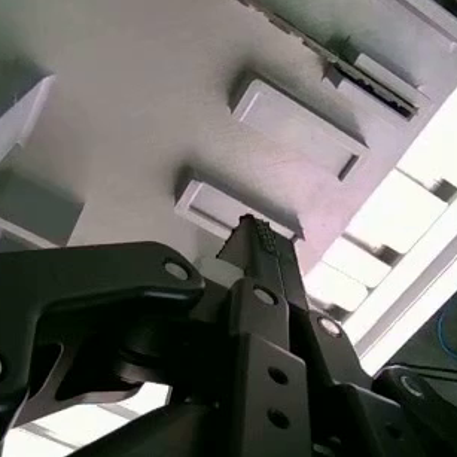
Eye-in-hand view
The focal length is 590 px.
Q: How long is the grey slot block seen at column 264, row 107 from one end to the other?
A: roughly 5.5 centimetres
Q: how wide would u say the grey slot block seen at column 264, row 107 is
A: roughly 1.6 centimetres
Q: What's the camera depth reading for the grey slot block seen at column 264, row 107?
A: roughly 23.0 centimetres
